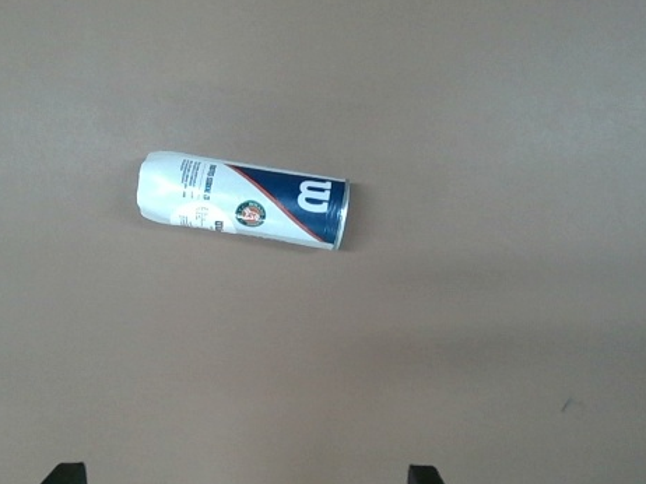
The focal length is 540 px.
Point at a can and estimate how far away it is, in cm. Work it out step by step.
Position in the image: (185, 189)
Endpoints: (139, 183), (346, 215)
Span in the image = √((346 - 139)² + (215 - 183)²) = 209 px
True span ≈ 20.8 cm
Distance = focal length · true span / span in the image = 540 · 20.8 / 209 = 53.7 cm
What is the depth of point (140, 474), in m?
0.669
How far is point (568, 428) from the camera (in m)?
0.655
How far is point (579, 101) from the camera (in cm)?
58.6
